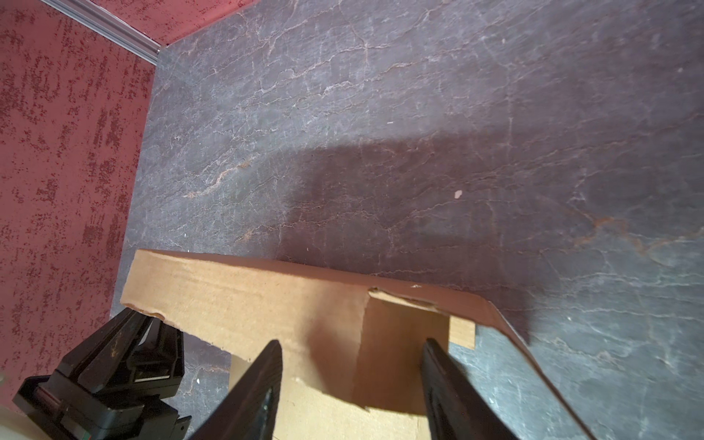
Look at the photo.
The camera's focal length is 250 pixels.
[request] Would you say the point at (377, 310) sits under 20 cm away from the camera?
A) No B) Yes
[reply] B
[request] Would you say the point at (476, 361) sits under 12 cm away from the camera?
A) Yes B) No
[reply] B
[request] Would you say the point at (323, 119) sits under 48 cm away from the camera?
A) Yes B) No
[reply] A
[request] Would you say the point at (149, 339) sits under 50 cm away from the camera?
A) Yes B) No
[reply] A
